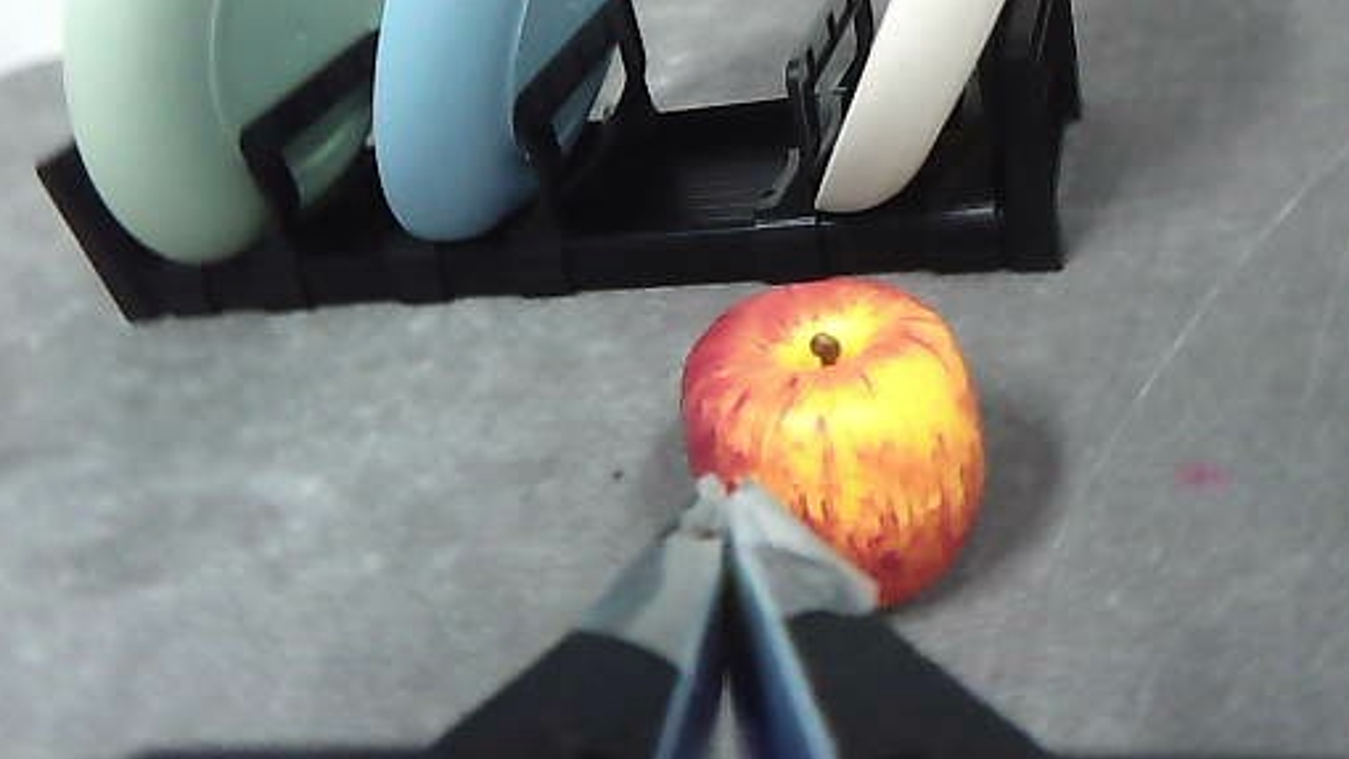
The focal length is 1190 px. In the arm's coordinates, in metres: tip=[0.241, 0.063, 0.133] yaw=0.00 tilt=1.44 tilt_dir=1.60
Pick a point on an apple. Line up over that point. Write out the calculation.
Apple: at (837, 427)
Going straight down, the gripper lands: below the picture
Gap right in the picture ≈ 0.010 m
Gap up in the picture ≈ 0.098 m
Picture right, in the arm's axes = (cos(yaw), sin(yaw)) = (cos(0.00), sin(0.00)) = (1.000, 0.000)
Picture up, in the arm's axes = (-sin(yaw), cos(yaw)) = (0.000, 1.000)
Move = gap right * picture right + gap up * picture up = 0.010 * (1.000, 0.000) + 0.098 * (0.000, 1.000) = (0.010, 0.098) m
New position = tip + move = (0.241, 0.063) + (0.010, 0.098) = (0.251, 0.161) m
Length of the move = sqrt(0.010^2 + 0.098^2) = 0.099 m
Already lined up (within 0.02 m)? 0.099 >= 0.02, so no
